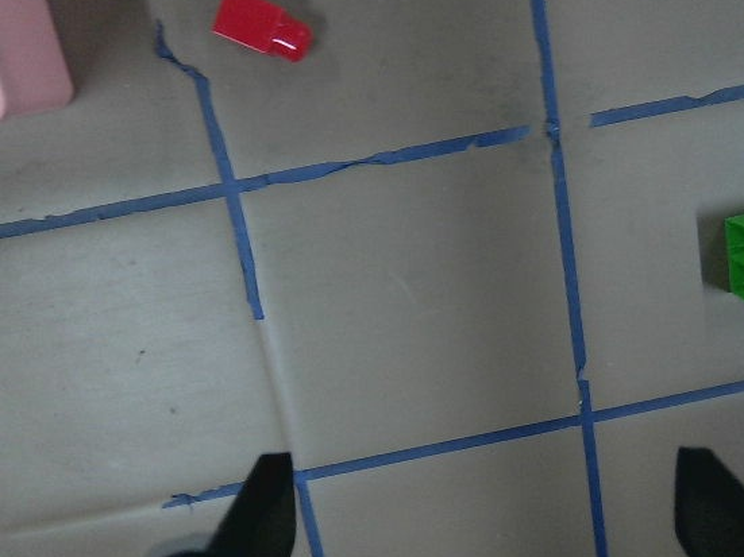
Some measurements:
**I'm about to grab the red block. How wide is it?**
Around 1.2 inches

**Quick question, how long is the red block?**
Around 2.3 inches

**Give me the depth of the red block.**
Around 15.8 inches

